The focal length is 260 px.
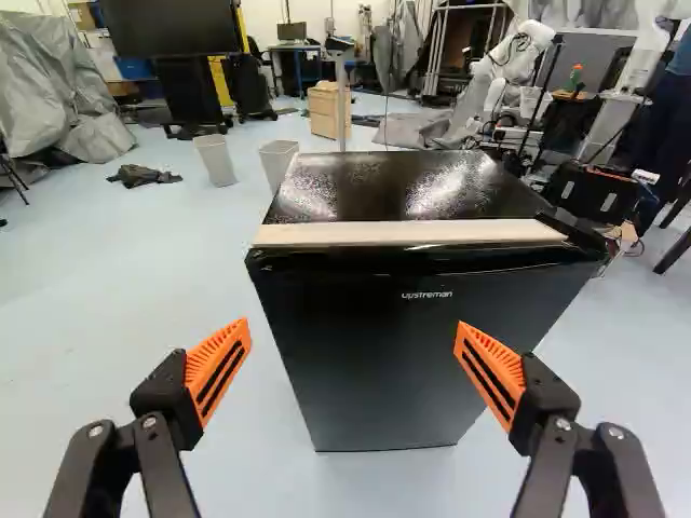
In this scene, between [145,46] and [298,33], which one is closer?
[145,46]

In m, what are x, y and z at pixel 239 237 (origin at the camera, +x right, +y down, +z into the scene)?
(-0.821, -0.229, 1.804)

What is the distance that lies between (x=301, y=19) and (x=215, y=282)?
7.344 meters

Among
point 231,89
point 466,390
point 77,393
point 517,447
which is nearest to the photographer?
point 517,447

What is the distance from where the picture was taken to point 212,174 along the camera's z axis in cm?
239.2

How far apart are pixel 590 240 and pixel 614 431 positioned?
33.9 cm

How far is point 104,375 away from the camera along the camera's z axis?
1044mm

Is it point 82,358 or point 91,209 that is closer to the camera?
point 82,358

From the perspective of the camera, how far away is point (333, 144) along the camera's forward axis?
11.331ft

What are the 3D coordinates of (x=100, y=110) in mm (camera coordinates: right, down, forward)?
(-3322, -2088, 3226)

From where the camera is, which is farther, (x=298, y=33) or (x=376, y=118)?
(x=298, y=33)

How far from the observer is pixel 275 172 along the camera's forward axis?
2.131 meters

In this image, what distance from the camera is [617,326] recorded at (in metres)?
1.223

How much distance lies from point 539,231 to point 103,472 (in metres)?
0.468

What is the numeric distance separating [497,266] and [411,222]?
130 millimetres

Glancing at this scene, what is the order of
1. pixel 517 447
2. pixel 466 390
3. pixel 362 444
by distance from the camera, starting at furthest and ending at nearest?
pixel 362 444, pixel 466 390, pixel 517 447

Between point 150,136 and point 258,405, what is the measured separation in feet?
16.252

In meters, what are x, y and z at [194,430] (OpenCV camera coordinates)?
(-0.074, 0.073, 0.117)

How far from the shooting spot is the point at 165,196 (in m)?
2.343

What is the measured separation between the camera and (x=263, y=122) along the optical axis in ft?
15.175

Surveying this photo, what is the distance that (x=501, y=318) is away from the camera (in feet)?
1.356

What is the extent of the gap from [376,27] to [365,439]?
801.7 cm

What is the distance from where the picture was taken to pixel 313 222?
385 mm
